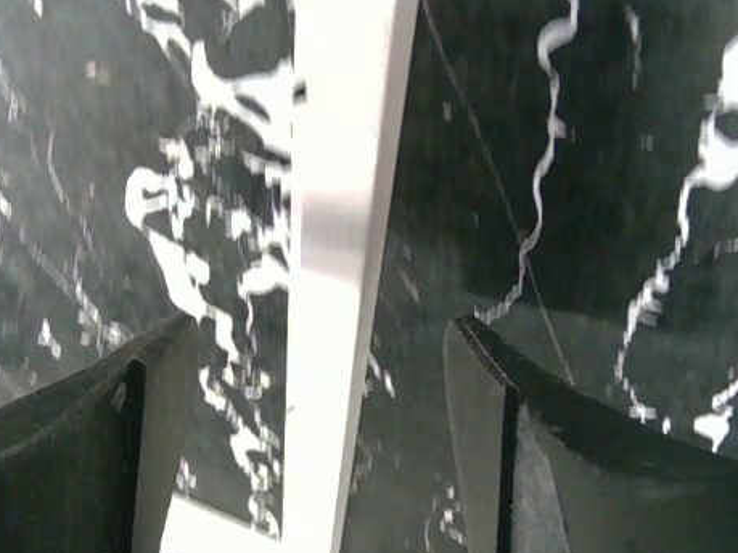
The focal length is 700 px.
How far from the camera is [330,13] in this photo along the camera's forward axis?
0.129m

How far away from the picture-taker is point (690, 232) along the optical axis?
13.3cm

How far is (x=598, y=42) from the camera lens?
117mm

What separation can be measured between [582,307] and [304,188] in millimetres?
67

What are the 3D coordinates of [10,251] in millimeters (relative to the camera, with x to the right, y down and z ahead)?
(-117, -8, 224)

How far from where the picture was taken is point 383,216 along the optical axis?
0.517 feet

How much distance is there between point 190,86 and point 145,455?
84 mm

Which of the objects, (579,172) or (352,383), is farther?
(352,383)

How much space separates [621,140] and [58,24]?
4.96 inches

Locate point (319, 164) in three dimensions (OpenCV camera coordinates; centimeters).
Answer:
(-1.1, -2.5, 15.3)

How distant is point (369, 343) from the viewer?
187 mm

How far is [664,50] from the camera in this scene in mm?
114

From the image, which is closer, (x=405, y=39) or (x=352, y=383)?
(x=405, y=39)

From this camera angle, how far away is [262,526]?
280 mm

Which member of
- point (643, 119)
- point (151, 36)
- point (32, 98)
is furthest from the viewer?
point (32, 98)

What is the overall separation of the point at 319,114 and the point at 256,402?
113 millimetres

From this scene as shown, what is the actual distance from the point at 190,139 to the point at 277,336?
63mm

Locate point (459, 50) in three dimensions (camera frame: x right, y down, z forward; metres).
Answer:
(0.016, -0.041, 0.127)

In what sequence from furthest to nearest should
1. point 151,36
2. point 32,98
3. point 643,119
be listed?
point 32,98
point 151,36
point 643,119

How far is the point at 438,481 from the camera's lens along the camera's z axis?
0.216 m

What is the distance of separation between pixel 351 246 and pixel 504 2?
6.7 centimetres

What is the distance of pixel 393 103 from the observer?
13.7cm
